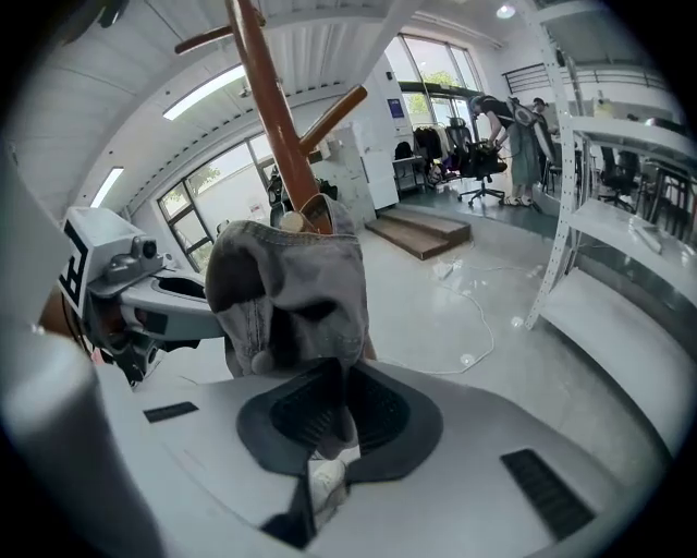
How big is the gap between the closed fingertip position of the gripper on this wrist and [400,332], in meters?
1.057

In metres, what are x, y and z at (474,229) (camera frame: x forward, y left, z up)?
(1.500, -1.383, 0.514)

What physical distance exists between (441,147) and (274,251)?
4447 mm

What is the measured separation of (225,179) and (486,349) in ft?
15.466

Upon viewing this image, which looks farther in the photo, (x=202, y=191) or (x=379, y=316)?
(x=202, y=191)

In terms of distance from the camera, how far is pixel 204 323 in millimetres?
99

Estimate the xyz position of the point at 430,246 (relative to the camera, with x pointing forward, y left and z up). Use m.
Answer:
(1.578, -0.860, 0.307)

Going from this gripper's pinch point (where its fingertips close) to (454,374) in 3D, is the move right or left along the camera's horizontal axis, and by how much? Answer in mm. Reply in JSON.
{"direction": "right", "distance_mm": 586}

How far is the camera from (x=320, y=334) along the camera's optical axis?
100 mm

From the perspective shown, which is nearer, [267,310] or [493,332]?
[267,310]

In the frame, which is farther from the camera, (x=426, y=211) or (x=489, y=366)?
(x=426, y=211)

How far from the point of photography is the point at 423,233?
1854mm

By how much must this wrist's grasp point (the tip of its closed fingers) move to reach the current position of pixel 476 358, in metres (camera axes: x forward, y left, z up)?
(0.615, -0.723, -0.399)

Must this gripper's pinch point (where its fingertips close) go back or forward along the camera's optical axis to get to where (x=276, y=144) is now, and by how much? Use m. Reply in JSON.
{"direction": "forward", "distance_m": 0.022}

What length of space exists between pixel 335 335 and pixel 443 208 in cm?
243.3

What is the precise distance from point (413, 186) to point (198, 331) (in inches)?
156.25

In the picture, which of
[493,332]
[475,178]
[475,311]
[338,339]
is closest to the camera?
[338,339]

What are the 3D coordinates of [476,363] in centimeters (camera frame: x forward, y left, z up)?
(70.9, -71.2, -47.9)

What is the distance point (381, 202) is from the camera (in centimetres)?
291.2

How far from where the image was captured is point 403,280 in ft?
4.786

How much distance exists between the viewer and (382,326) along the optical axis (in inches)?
44.76

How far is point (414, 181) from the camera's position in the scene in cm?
312.8

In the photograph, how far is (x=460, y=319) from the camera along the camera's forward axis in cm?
94.5

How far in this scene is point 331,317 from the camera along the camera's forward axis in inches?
3.91

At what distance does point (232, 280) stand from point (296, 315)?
0.170ft

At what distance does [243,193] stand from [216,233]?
1164mm

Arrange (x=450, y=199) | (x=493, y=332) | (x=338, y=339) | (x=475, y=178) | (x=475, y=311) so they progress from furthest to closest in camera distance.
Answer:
1. (x=450, y=199)
2. (x=475, y=178)
3. (x=475, y=311)
4. (x=493, y=332)
5. (x=338, y=339)
